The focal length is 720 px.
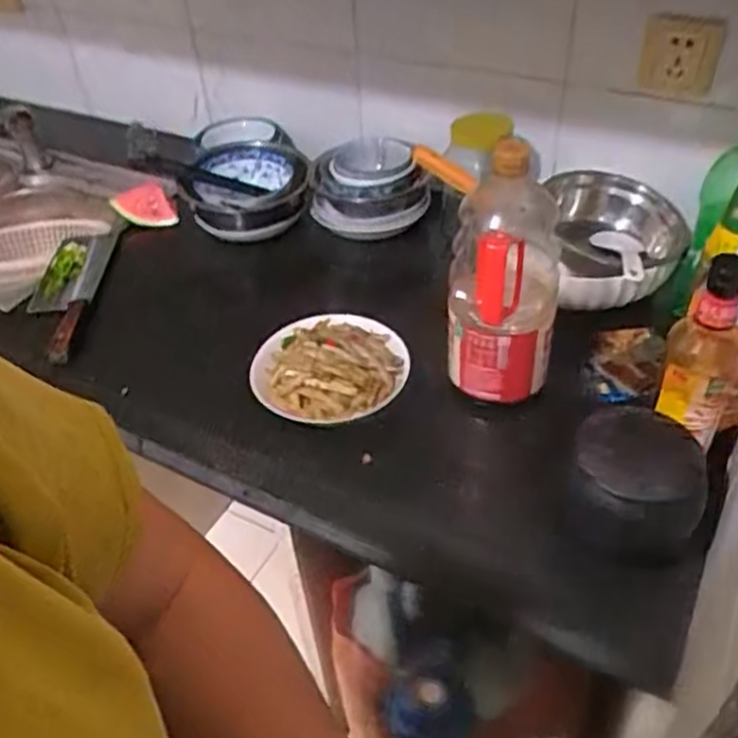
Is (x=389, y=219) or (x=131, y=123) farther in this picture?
(x=131, y=123)

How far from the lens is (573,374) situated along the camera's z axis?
84.5 centimetres

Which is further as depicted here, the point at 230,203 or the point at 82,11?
the point at 82,11

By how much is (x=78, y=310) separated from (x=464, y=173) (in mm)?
597

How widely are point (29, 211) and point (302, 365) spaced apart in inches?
35.07

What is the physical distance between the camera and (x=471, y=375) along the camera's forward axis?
796 mm

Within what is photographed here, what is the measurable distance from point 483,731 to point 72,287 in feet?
2.72

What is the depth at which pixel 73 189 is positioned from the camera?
1.39m

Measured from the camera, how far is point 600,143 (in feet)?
3.15

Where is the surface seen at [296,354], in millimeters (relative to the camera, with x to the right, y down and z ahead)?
(-86, -17, 855)

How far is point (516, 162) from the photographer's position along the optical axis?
0.66 meters

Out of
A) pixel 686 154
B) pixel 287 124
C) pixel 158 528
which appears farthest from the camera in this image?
pixel 287 124

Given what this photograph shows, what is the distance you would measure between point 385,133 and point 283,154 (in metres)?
0.17

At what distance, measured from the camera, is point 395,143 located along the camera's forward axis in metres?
1.16

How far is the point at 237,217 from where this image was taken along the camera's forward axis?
112.2cm

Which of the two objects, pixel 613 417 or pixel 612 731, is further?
pixel 612 731

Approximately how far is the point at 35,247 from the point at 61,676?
139.3 cm

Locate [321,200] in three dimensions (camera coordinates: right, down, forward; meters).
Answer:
(-0.074, -0.262, 1.114)

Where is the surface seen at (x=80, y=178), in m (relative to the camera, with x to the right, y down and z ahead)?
(-0.553, -0.366, 1.378)

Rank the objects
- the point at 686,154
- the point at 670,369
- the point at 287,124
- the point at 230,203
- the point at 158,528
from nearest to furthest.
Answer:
the point at 158,528 < the point at 670,369 < the point at 686,154 < the point at 230,203 < the point at 287,124

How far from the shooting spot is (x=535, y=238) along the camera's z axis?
0.77 metres

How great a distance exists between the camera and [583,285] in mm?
847

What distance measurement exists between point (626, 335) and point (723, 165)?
0.24 meters
